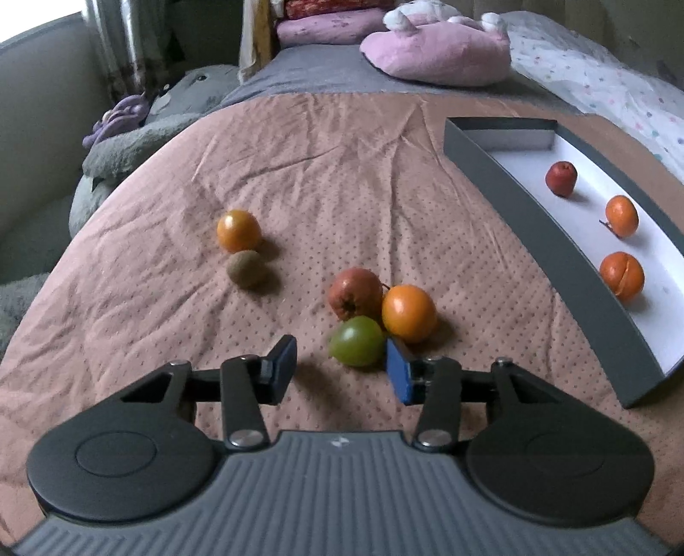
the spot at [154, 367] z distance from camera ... 6 in
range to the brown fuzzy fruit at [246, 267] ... 8 in
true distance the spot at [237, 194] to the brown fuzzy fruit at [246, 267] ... 4 in
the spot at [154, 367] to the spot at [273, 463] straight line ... 6 in
